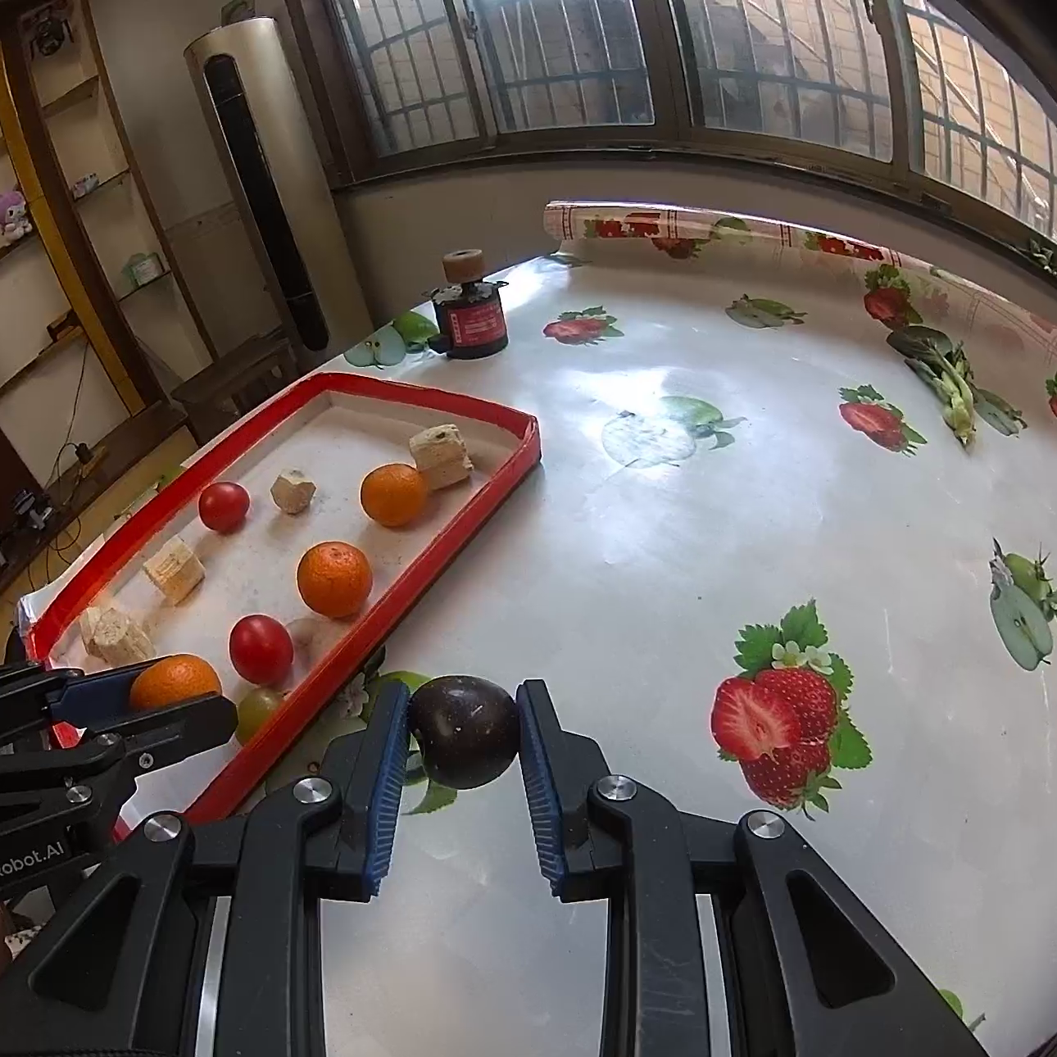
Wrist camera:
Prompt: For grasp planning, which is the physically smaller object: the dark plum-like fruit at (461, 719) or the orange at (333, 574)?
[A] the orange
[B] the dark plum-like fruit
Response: [B]

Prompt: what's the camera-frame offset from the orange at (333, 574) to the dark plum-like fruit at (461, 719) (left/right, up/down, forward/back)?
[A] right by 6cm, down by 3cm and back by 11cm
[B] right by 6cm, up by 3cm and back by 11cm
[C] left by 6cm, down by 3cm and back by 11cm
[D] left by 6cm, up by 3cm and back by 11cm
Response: [A]

